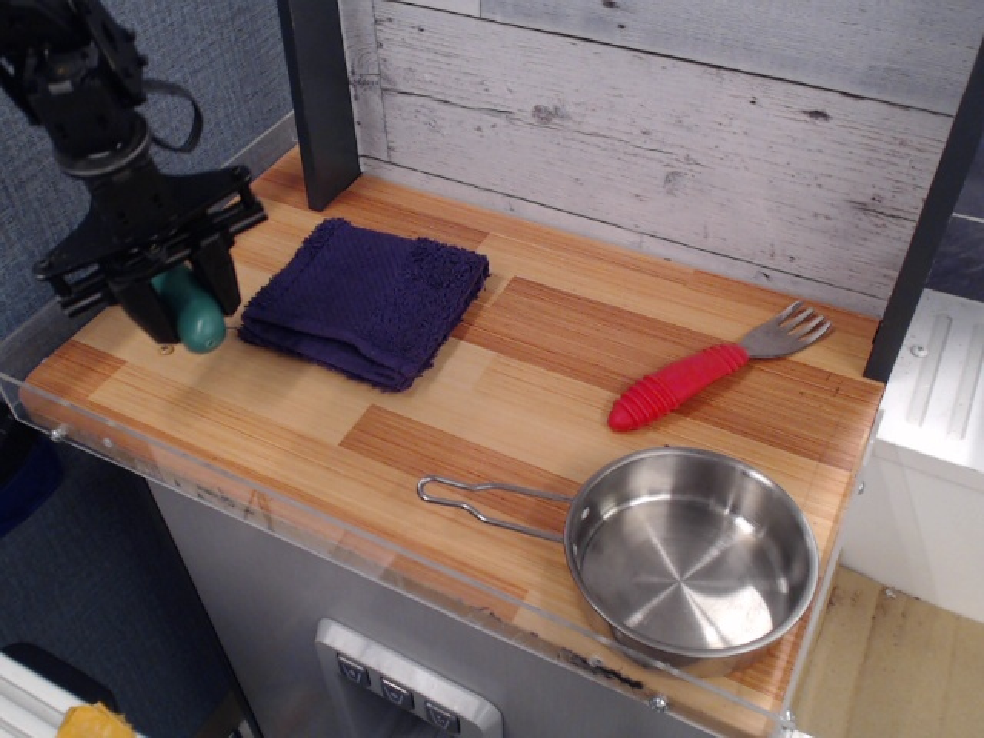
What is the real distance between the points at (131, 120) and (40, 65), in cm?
3.8
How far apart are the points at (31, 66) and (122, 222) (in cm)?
7.0
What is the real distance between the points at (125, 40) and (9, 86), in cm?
4.7
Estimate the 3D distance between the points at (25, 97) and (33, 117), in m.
0.008
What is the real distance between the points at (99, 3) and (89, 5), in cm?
1.3
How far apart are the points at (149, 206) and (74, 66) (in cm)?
6.6
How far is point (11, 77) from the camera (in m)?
0.354
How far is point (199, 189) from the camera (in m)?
0.426
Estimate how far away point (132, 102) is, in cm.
37.1
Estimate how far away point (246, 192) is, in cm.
43.7
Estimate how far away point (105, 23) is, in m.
0.347
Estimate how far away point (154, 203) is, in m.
0.403
